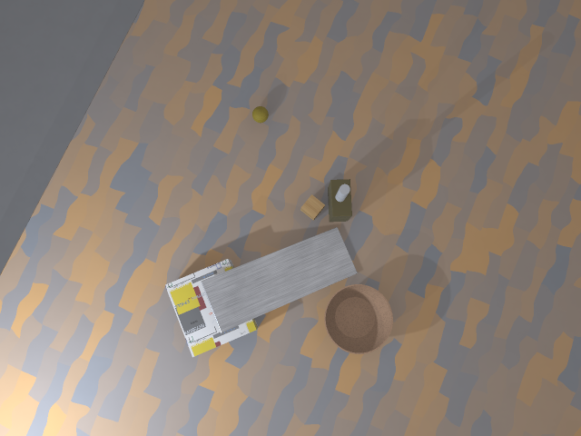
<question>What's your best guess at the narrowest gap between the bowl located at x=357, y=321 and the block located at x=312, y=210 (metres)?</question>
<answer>0.125</answer>
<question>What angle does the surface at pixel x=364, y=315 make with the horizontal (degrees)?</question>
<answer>0</answer>
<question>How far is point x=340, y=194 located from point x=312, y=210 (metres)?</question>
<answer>0.099</answer>
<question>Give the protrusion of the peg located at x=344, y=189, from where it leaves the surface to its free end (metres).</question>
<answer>0.064</answer>
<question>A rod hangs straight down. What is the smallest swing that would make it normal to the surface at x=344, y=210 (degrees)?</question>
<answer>0</answer>
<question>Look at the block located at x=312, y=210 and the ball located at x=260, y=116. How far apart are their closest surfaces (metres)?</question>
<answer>0.157</answer>
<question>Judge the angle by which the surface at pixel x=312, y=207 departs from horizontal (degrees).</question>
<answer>0</answer>
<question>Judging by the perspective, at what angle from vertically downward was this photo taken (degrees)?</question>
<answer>8</answer>
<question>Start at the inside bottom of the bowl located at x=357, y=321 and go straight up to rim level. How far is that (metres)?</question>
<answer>0.042</answer>
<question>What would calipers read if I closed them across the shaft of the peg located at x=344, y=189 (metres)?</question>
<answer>0.016</answer>
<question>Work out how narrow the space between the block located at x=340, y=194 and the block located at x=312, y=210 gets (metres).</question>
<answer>0.008</answer>
